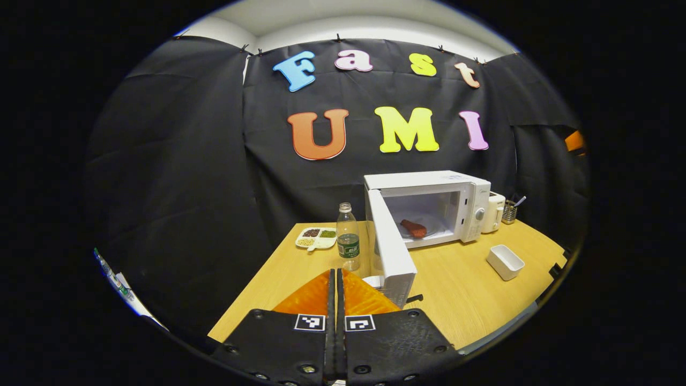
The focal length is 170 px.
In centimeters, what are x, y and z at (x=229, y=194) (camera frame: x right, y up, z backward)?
(-52.4, 0.7, -67.8)

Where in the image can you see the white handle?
[373, 281]

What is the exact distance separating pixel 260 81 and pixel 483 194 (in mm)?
1212

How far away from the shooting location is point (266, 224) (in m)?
0.867

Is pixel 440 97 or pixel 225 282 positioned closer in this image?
pixel 225 282

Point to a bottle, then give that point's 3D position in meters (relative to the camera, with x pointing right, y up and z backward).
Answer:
(348, 237), at (0.018, -0.120, -0.422)

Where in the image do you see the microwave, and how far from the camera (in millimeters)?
[429,206], 650 millimeters

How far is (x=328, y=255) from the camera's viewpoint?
20.64 inches

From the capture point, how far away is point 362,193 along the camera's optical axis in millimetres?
845

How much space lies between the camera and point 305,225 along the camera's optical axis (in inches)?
31.05

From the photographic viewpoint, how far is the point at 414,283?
35.2 cm

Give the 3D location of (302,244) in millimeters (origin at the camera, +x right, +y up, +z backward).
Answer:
(-142, -196, -584)

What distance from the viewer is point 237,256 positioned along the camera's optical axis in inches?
27.06

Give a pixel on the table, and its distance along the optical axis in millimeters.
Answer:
[268, 284], 381 millimeters

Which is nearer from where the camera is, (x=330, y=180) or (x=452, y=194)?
(x=452, y=194)

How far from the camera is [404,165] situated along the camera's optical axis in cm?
84.1

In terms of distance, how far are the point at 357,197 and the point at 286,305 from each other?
0.777 metres

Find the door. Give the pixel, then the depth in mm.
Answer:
(394,252), 153 mm

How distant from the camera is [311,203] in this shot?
0.850m

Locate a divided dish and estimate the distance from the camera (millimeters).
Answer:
(316, 238), 625 millimeters

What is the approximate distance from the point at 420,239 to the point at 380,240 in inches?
15.31

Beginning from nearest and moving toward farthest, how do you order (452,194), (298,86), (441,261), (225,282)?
(441,261)
(452,194)
(225,282)
(298,86)

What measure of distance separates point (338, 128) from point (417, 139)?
430 millimetres
